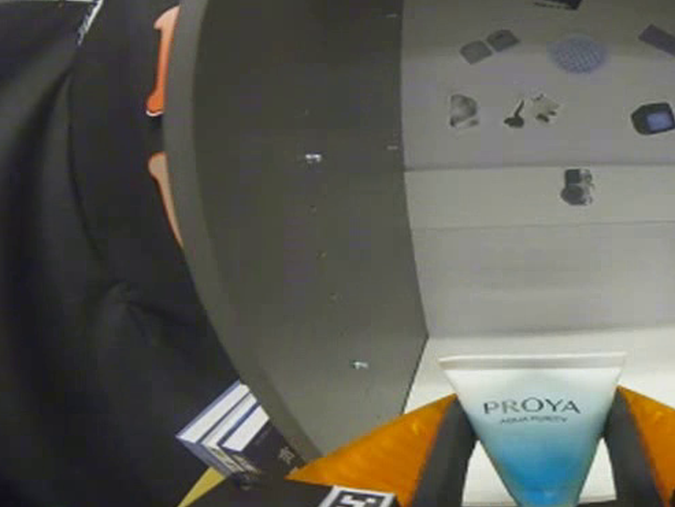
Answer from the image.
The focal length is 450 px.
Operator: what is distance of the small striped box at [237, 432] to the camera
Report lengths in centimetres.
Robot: 47 centimetres, roughly.
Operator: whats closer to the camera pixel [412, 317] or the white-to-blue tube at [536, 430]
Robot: The white-to-blue tube at [536, 430] sits closer.
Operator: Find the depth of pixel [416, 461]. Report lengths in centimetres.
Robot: 11 centimetres, roughly.
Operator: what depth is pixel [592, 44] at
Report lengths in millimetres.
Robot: Estimated at 351 millimetres.
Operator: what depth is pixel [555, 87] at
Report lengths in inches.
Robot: Approximately 15 inches.
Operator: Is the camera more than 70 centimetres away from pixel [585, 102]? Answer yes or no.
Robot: No.
